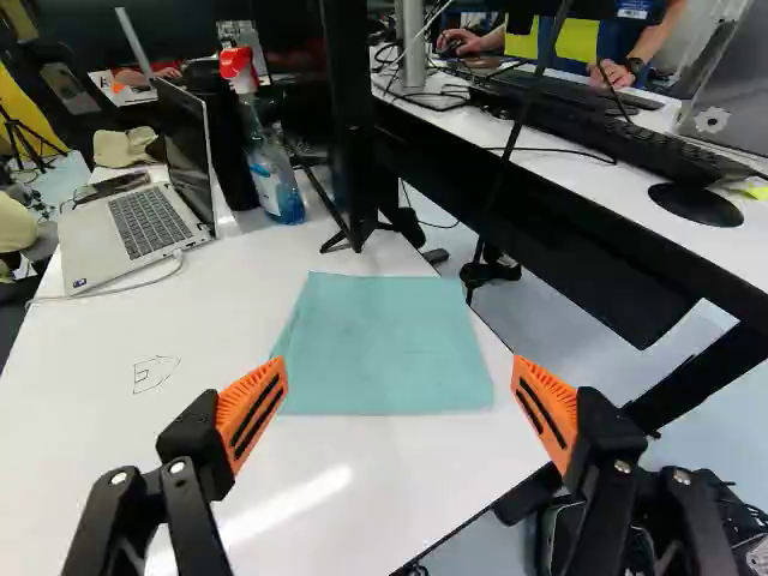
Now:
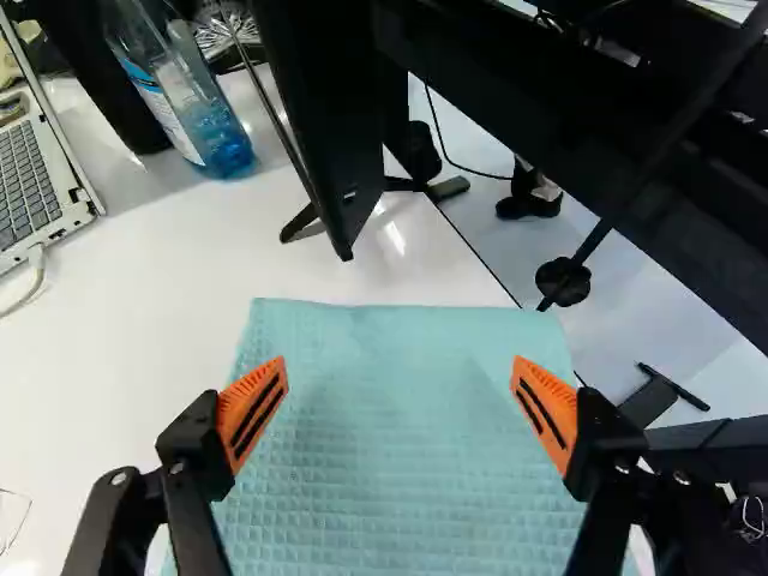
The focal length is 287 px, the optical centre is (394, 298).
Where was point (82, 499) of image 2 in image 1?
[213, 356]
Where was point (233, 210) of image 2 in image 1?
[293, 238]
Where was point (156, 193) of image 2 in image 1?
[247, 229]
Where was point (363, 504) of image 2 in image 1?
[361, 351]
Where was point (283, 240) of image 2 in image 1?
[322, 252]
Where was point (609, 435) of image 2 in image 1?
on the gripper
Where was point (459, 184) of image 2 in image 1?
[441, 253]
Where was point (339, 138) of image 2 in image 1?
[360, 196]
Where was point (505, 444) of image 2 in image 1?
[432, 330]
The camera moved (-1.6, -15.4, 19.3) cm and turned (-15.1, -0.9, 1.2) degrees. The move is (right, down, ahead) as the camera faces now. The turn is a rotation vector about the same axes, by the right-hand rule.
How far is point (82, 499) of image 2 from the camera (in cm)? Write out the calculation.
Same point in image 1: (213, 356)
Lens distortion: too large to triangulate
Depth ≈ 18.0 cm
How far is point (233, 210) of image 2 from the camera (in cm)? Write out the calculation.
Same point in image 1: (293, 238)
Lens distortion: small
With the camera's turn undone = (293, 238) rotated by (15.1, 0.9, -1.2) degrees = (286, 155)
Shift in y = 155 − 210 = -55 px
Pixels from centre = 155 − 298 = -143 px
Depth = (focal length × move down − pixels from centre × move ahead) / shift = (287 × (-15.4) − (-143) × 19.3) / (-55) = (-4419.8 − (-2759.9)) / (-55) = -1659.9 / (-55) = 30.2 cm
